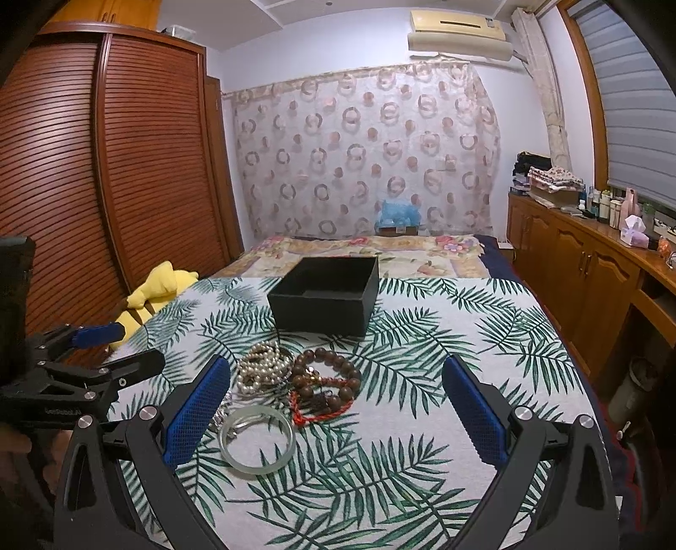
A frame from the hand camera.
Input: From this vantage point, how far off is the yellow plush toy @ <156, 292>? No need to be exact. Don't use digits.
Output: Sixty-nine centimetres.
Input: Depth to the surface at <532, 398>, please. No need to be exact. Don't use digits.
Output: Nineteen centimetres.
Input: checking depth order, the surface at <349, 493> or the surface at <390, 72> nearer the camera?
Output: The surface at <349, 493>.
